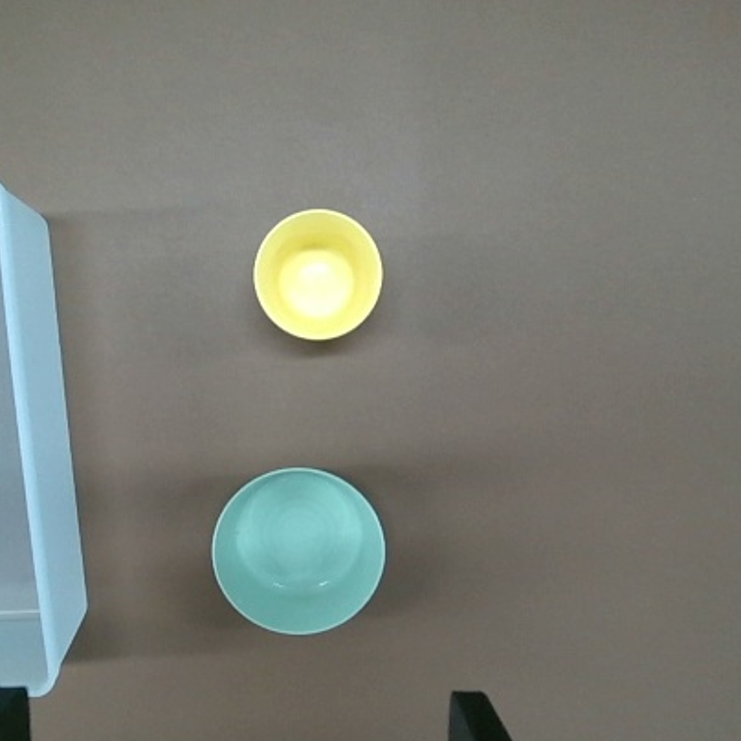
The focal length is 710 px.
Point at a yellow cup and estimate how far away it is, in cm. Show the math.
Pixel: (316, 265)
Endpoints: (272, 320), (364, 228)
Span in the image = √((364 - 272)² + (320 - 228)²) = 130 px
Physical span ≈ 8.6 cm
Depth = focal length × physical span / span in the image = 710 × 8.6 / 130 = 47.0 cm
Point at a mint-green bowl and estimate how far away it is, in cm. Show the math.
Pixel: (296, 536)
Endpoints: (213, 551), (384, 551)
Span in the image = 384 - 213 = 171 px
Physical span ≈ 12.1 cm
Depth = focal length × physical span / span in the image = 710 × 12.1 / 171 = 50.2 cm
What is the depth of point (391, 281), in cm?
50.5
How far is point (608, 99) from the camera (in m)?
0.48
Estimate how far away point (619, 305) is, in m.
0.51
